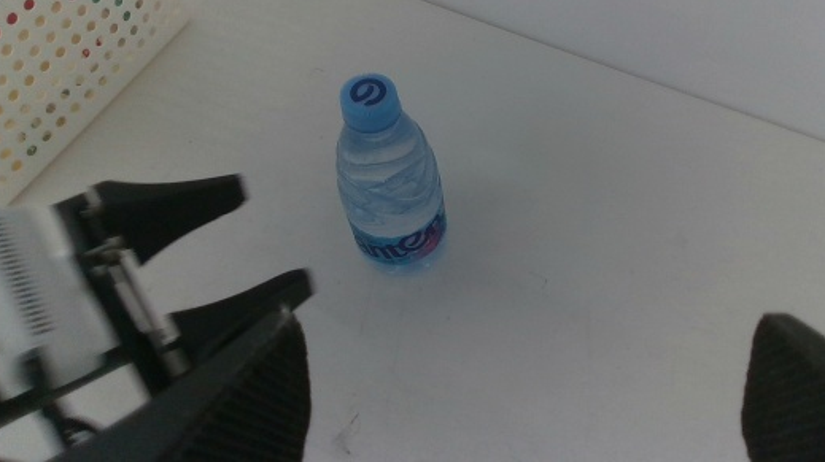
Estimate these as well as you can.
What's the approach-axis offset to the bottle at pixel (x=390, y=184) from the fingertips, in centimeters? 30.3 centimeters
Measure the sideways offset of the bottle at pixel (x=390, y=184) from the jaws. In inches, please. left: 2.6 inches
